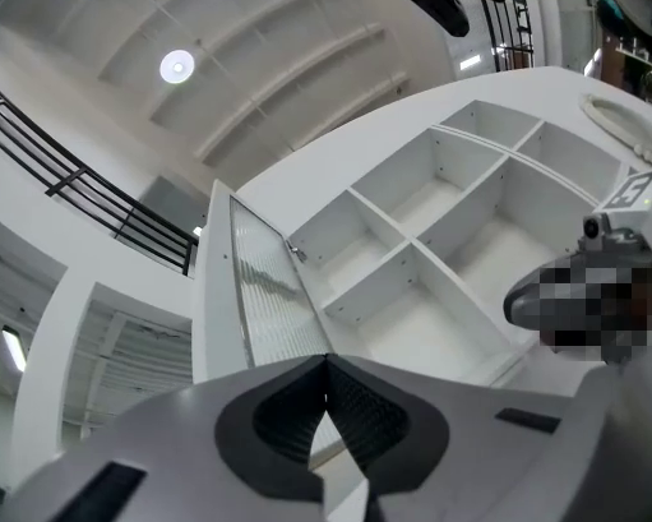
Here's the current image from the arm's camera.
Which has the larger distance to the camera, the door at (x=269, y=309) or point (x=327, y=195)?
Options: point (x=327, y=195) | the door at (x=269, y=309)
point (x=327, y=195)
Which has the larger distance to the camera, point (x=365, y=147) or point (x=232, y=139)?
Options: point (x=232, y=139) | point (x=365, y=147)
point (x=232, y=139)
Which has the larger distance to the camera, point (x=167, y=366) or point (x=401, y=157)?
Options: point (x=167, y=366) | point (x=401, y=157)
point (x=167, y=366)
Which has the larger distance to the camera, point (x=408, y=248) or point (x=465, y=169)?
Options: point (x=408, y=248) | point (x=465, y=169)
point (x=465, y=169)
